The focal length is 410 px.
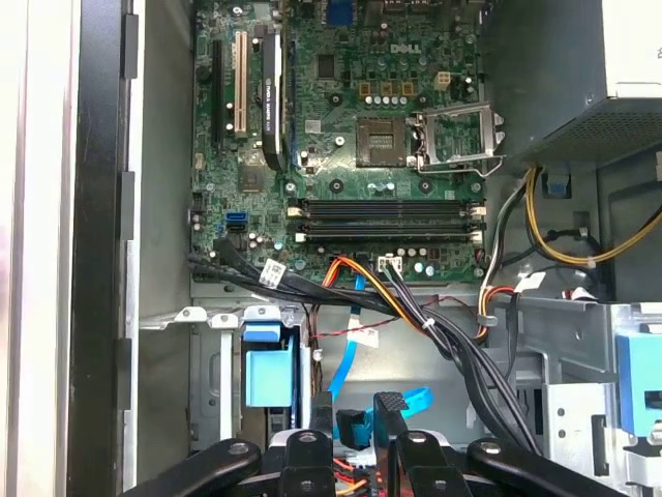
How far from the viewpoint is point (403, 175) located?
0.35 metres

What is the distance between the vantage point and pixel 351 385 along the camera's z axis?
0.35 m

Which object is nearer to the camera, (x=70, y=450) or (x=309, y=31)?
(x=70, y=450)

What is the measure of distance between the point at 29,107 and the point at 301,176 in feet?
0.83

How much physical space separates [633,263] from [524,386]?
5.09 inches

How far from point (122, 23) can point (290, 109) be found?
13.1cm

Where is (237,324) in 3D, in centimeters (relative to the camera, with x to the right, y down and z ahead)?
(-4.3, 3.4, 19.4)

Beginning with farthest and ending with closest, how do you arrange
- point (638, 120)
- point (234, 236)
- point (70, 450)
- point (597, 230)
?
point (597, 230) → point (234, 236) → point (638, 120) → point (70, 450)

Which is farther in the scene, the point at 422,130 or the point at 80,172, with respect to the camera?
the point at 422,130

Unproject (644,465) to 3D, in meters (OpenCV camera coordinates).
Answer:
(0.147, 0.098, 0.189)

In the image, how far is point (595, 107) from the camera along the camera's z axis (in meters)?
0.22

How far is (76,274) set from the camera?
0.18 meters

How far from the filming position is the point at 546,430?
0.19 m

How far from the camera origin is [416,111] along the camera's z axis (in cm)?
34.9

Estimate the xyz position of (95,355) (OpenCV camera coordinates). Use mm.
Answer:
(-101, 44, 177)

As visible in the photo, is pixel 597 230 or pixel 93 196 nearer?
pixel 93 196

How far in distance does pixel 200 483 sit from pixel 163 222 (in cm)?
20.9

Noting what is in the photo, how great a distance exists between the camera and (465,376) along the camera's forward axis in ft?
0.84

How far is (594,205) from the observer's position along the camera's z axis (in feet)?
1.18

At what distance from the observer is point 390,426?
5.04 inches

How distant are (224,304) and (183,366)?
0.06 meters

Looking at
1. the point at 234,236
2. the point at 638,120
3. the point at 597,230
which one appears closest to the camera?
the point at 638,120

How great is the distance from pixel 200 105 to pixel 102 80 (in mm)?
167
